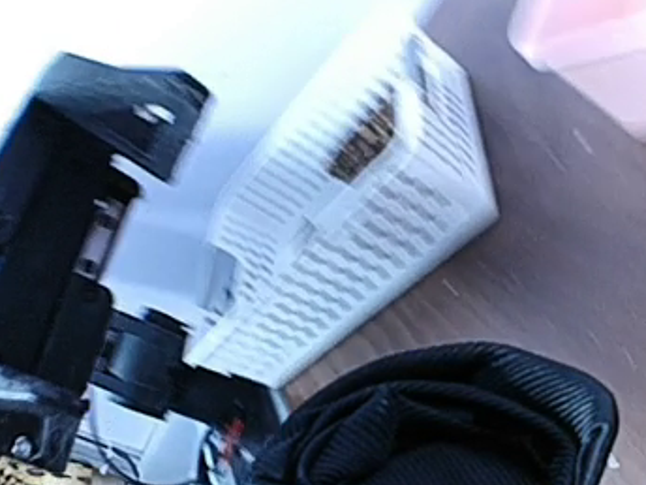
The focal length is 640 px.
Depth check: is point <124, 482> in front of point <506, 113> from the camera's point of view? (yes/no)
No

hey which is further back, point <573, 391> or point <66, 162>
Point <66, 162>

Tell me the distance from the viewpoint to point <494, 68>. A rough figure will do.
Around 0.48 metres

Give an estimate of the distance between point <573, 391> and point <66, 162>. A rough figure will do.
Around 0.21 metres

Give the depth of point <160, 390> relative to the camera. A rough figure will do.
Around 0.51 metres

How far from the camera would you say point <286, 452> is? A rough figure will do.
Around 0.09 metres

